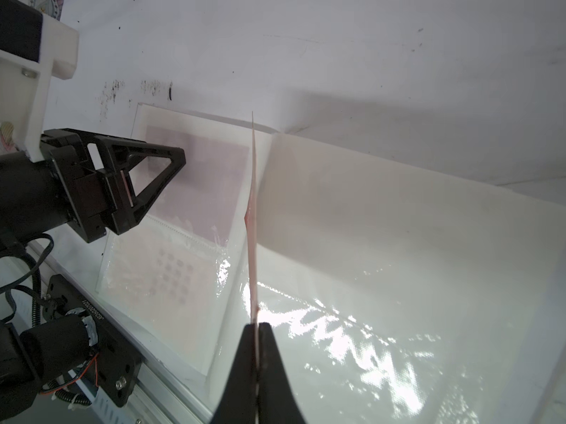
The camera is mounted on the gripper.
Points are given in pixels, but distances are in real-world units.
The distance of the spot at pixel x=282, y=203 from the spot at pixel x=108, y=60 is about 314mm.
The distance from the spot at pixel x=133, y=202 to the spot at pixel x=479, y=388 is 266mm.
From where the picture was taken, the spot at pixel x=236, y=184 is about 224mm away.
In the real scene, the spot at pixel x=347, y=270 and the spot at pixel x=129, y=287 are separated by 252mm, point to point.
The nearer to the camera, of the spot at pixel x=129, y=287 and the spot at pixel x=479, y=388, is the spot at pixel x=479, y=388.
